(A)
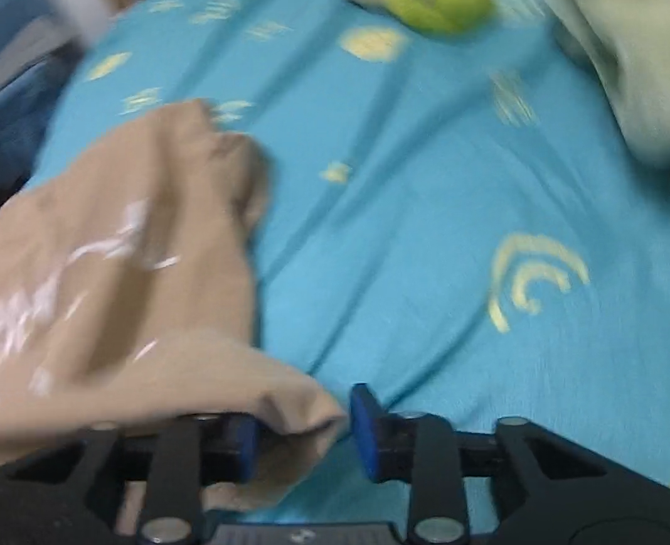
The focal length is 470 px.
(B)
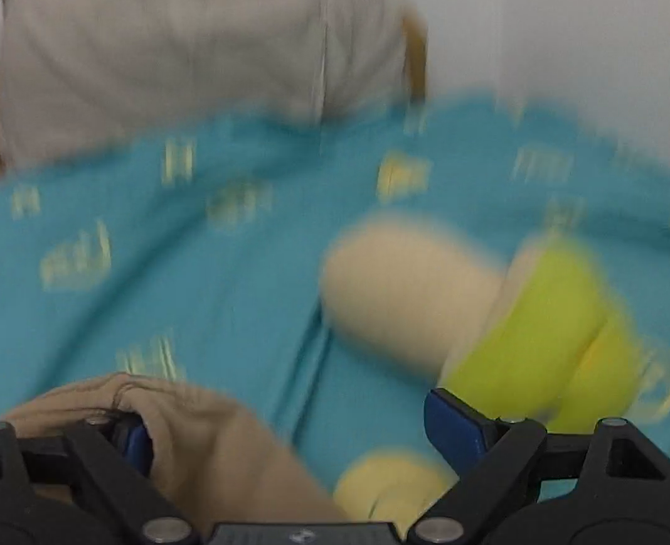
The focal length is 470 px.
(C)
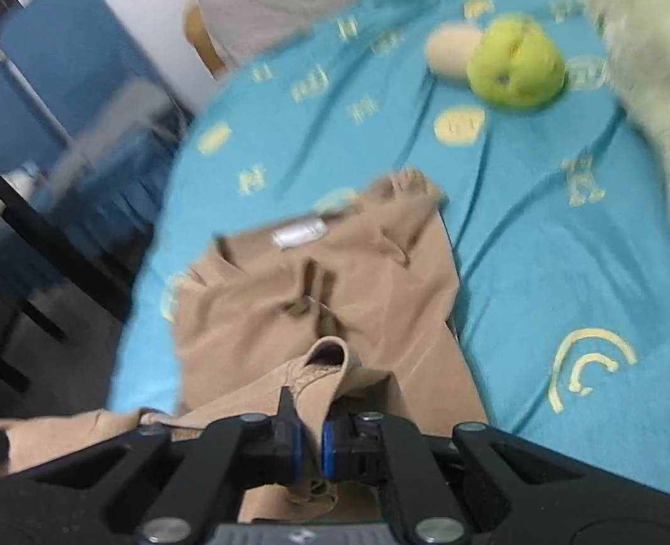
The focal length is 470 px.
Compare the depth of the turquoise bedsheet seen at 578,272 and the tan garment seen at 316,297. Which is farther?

tan garment

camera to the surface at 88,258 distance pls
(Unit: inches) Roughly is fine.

46

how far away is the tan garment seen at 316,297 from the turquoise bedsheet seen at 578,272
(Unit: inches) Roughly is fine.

9

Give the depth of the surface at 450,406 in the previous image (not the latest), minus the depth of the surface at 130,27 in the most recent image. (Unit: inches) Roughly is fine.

-40

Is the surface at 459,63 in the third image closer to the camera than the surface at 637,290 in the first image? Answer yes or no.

no

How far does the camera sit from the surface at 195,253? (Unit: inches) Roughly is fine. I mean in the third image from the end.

12

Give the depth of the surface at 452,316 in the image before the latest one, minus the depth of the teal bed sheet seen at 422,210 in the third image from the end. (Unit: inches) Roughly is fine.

-3

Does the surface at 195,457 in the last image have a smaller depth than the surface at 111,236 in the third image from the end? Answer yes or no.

yes

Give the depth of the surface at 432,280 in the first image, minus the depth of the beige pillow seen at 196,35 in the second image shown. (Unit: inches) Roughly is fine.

-13

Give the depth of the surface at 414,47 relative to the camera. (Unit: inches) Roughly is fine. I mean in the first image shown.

18

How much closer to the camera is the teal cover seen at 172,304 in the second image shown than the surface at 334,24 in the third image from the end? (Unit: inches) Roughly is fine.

8

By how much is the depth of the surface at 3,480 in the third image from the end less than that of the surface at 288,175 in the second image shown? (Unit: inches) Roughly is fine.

17

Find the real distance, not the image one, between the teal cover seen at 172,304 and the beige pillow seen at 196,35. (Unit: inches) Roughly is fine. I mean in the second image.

19

